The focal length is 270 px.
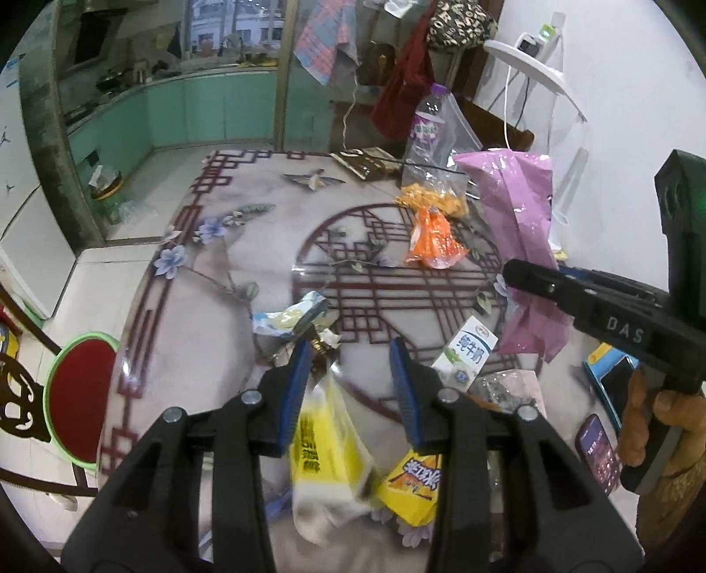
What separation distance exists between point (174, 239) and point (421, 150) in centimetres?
48.4

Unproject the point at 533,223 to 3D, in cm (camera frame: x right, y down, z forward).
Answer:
(11.3, -3.3, 13.9)

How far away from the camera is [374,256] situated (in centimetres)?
42.7

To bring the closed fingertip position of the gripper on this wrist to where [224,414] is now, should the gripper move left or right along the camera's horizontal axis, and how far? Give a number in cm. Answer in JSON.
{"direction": "left", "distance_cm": 3.7}

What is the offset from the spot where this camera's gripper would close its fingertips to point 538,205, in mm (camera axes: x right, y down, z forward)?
(127, -83, 17)

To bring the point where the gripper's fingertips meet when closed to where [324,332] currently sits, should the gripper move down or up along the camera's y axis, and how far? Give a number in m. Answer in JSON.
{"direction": "down", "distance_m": 0.025}

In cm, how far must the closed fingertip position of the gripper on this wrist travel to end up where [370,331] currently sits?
21.3

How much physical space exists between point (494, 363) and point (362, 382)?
0.196 metres

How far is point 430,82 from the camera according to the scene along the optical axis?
0.763 meters

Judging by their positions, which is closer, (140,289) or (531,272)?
(531,272)

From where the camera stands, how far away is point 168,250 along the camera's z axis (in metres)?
0.361

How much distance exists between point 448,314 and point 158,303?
41.2cm

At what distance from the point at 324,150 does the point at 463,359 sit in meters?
1.178

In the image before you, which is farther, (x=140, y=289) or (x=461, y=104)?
(x=461, y=104)

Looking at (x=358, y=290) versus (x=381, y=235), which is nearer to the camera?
(x=358, y=290)

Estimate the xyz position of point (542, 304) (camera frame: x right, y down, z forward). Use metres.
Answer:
(0.124, 0.019, 0.144)

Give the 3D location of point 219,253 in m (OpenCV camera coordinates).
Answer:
(-0.201, -0.034, 0.377)

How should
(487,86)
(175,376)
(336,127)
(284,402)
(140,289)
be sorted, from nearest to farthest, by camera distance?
(284,402)
(175,376)
(140,289)
(487,86)
(336,127)

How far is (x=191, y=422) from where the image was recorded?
0.066m

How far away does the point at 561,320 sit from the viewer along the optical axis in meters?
0.142

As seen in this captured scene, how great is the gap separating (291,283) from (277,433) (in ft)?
1.014

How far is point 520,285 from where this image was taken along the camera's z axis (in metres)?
0.147

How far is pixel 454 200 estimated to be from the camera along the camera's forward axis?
1.716ft

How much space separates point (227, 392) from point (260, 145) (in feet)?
8.147

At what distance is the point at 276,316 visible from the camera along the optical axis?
318mm

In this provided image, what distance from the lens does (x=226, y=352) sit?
0.284 meters

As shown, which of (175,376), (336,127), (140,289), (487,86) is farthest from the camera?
(336,127)
